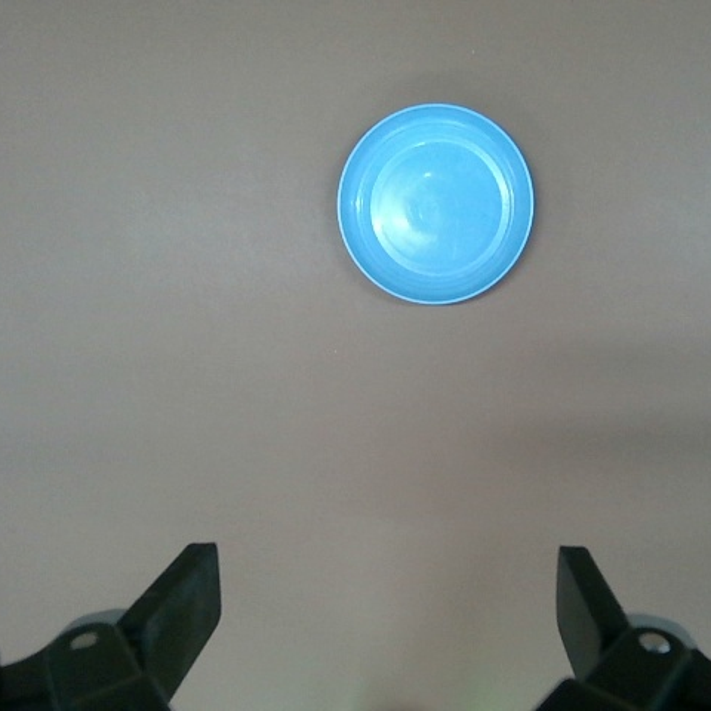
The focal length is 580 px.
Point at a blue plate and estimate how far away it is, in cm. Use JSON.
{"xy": [434, 206], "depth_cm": 60.4}
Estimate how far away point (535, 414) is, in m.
0.634
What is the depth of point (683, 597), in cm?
65.5
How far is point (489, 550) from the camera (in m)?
0.657
